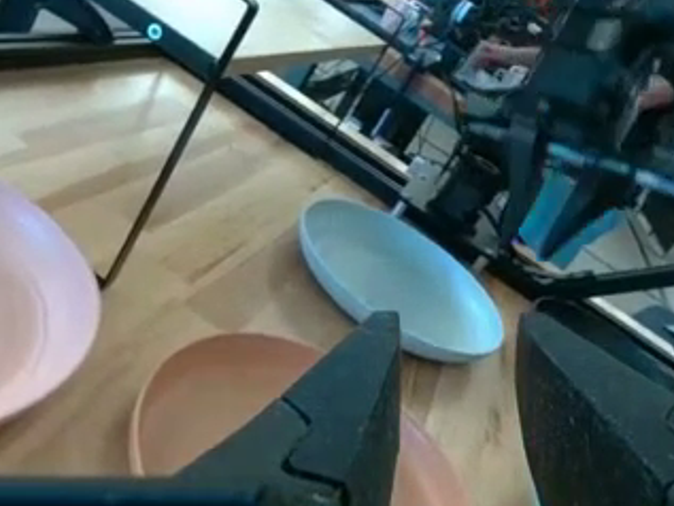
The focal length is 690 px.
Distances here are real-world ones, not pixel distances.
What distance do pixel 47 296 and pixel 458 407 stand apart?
284mm

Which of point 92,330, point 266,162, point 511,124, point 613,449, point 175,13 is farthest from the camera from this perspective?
point 266,162

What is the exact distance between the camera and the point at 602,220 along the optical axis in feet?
1.615

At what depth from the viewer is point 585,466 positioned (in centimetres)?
7.6

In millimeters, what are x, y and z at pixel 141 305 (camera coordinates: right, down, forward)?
(-111, 29, 410)

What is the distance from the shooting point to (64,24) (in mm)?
660

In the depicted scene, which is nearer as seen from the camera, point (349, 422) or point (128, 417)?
point (349, 422)

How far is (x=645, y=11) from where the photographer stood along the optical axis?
425mm

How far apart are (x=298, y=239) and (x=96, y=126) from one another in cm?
18.3

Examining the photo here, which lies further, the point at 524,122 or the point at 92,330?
the point at 524,122

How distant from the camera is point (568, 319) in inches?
28.51

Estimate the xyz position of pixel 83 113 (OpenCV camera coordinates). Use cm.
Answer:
(-20.0, -11.2, 56.6)

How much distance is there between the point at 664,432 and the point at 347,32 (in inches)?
24.34

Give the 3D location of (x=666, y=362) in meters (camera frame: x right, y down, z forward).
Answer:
(0.396, 0.132, 0.795)

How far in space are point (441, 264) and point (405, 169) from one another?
0.734 ft

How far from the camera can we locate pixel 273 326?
0.463m

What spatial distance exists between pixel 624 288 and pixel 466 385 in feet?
1.004

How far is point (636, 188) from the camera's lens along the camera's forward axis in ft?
1.528

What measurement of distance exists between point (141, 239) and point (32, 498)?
443mm

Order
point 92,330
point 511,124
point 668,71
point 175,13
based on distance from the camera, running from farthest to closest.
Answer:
point 511,124 → point 668,71 → point 175,13 → point 92,330

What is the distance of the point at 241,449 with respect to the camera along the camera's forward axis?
65 millimetres

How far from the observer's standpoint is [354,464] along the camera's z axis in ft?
0.204

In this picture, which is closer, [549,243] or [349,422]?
[349,422]
